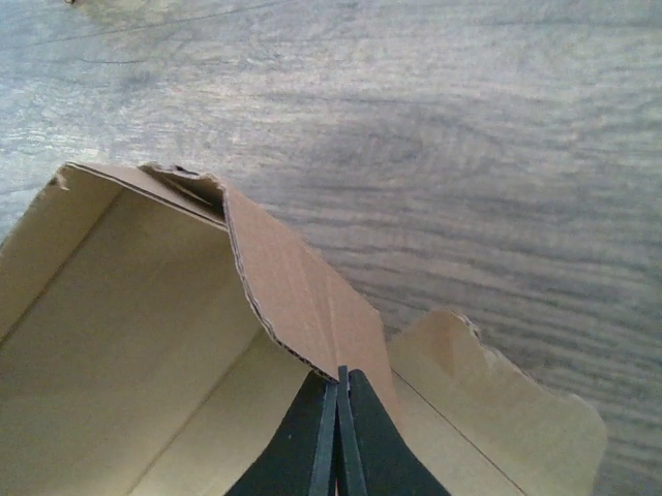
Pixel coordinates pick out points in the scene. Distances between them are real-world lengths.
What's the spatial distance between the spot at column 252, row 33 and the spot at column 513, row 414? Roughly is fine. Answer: 26 cm
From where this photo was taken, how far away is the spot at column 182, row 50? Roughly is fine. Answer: 29 cm
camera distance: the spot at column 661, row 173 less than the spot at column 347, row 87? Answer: yes
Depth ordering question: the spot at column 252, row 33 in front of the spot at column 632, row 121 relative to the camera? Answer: no
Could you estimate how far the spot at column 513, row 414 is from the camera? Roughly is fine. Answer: 15 cm
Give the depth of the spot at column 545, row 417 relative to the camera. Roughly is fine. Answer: 15 cm
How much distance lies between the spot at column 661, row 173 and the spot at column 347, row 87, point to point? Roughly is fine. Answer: 15 cm
